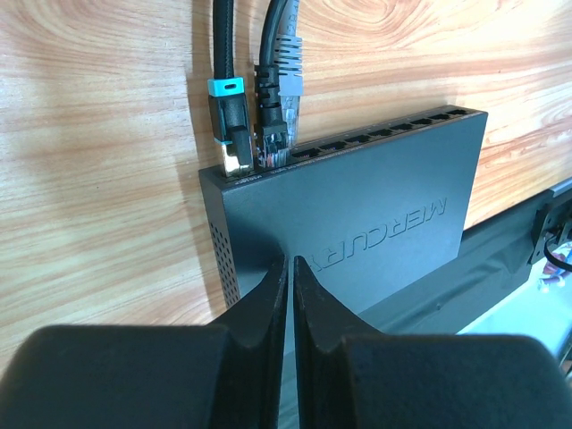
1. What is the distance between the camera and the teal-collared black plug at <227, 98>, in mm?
118mm.
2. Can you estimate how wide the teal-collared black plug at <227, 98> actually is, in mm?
13mm.
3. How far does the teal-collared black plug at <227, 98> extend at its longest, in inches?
1.3in.
